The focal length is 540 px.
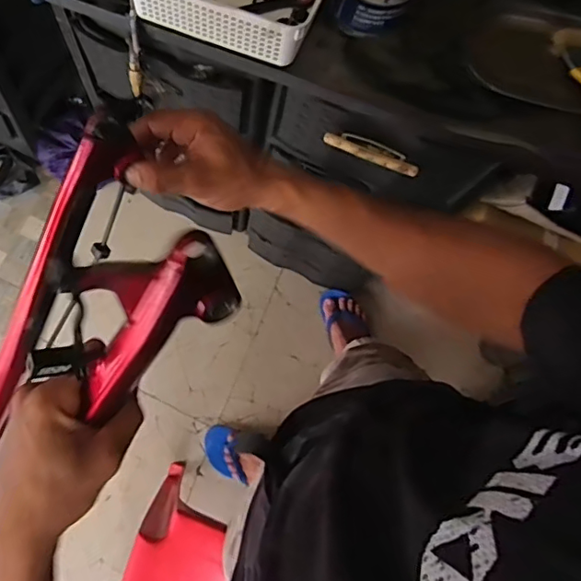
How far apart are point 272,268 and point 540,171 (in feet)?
2.902

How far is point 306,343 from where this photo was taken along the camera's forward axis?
156.4cm

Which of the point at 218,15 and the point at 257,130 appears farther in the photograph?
the point at 257,130

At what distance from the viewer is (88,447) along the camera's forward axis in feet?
1.131

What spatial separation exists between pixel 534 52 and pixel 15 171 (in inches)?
54.24

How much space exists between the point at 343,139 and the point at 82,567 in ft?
3.766

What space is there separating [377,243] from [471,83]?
1.220 ft

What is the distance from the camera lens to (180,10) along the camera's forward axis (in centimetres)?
60.8

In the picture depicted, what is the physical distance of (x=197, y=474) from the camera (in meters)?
1.409

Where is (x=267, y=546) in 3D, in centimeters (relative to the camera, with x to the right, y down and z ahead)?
(-2.6, 19.6, 47.5)

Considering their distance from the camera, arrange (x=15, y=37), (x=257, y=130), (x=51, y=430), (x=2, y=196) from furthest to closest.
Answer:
(x=2, y=196) > (x=15, y=37) > (x=257, y=130) > (x=51, y=430)

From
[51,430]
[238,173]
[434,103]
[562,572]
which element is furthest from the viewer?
[434,103]

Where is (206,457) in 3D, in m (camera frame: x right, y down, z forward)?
(-0.226, 0.400, 1.418)

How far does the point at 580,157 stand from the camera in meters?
0.731

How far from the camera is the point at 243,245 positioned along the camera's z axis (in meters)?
1.496

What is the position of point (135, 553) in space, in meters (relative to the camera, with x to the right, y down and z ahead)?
(-0.273, 0.433, 0.966)

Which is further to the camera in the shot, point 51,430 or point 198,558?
point 198,558

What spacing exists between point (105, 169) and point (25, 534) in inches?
9.93

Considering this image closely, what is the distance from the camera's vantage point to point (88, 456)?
34.4cm

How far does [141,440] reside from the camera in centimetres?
138.7

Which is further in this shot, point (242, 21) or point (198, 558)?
point (198, 558)

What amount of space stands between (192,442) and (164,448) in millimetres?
73

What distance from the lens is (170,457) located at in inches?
54.92
